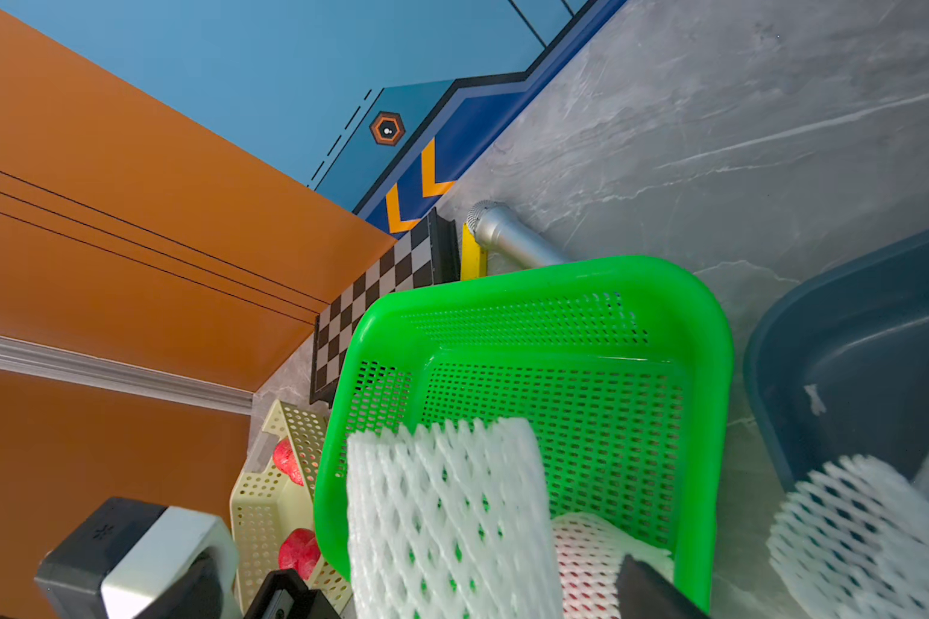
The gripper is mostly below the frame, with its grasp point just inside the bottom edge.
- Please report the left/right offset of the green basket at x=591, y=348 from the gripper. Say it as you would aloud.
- One hundred forty-one millimetres to the right
